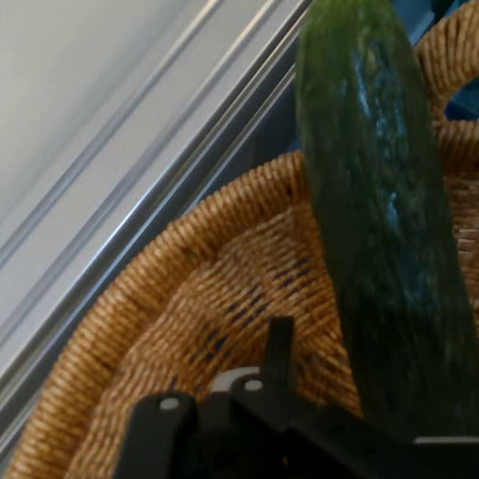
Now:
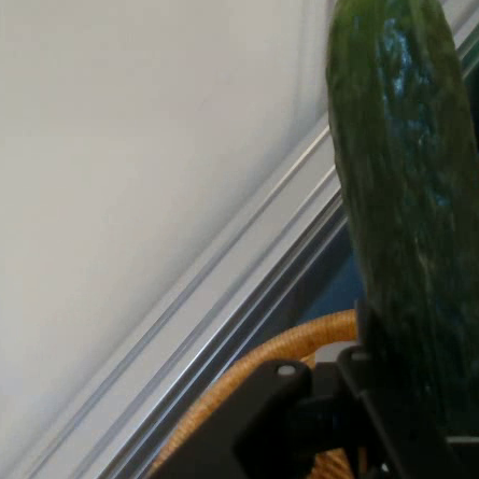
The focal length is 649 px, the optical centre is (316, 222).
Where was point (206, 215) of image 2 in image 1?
[131, 25]
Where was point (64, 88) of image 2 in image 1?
out of view
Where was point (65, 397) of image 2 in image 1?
out of view
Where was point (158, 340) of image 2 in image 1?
[75, 201]
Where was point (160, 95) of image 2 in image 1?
out of view
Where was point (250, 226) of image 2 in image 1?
[196, 43]
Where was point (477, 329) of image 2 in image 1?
moved
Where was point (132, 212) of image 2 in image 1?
[14, 4]
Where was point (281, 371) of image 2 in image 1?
on the gripper
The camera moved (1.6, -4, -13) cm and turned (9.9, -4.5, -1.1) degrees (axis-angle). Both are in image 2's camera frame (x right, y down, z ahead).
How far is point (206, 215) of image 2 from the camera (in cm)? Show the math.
In image 1: (131, 25)
Lens distortion: small
Without the rotation = (131, 25) rotated by (-9.9, 4.5, 1.1) degrees = (193, 142)
Disparity in y = 142 - 215 = -73 px
Pixels from centre = 142 - 222 = -80 px
Depth = (focal length * move down - pixels from centre * move ahead) / disparity = (649 * (-4) - (-80) * (-13)) / (-73) = (-2596 - 1040) / (-73) = -3636 / (-73) = 49.8 cm
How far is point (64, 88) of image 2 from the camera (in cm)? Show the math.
In image 1: out of view, so can't triangulate
Estimated depth: about 34.6 cm
